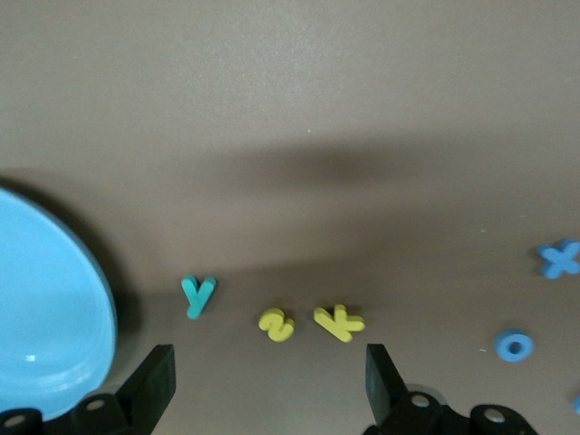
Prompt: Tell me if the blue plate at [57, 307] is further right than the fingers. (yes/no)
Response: No.

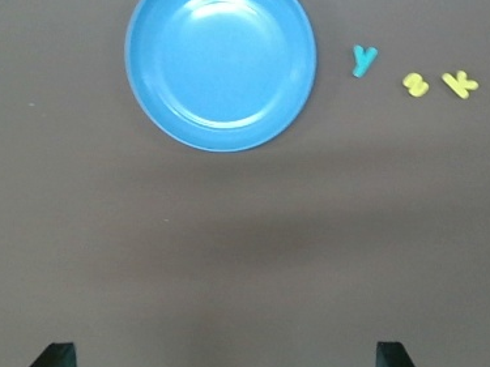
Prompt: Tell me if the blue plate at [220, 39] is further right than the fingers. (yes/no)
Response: No.

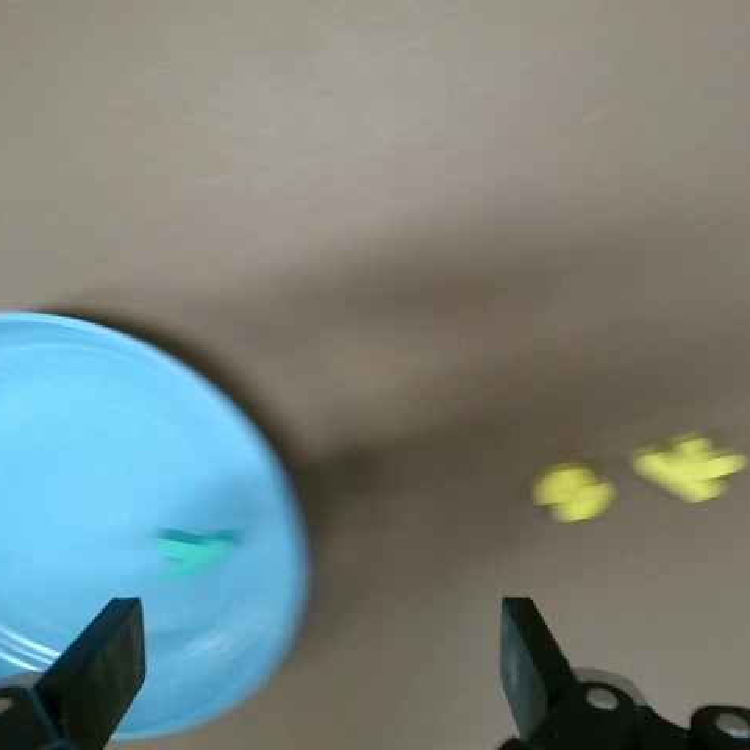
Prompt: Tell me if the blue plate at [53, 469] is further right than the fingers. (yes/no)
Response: No.

